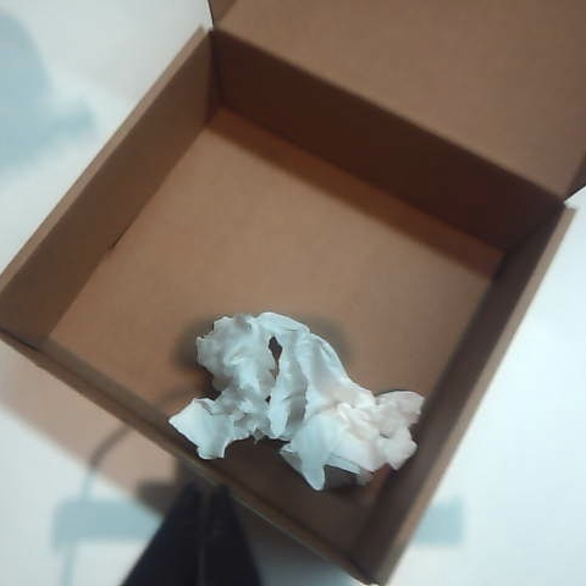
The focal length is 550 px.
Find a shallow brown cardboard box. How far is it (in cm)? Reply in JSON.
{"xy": [357, 170], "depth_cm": 32.0}
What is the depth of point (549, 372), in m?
0.29
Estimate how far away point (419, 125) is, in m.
0.27
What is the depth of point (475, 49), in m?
0.28
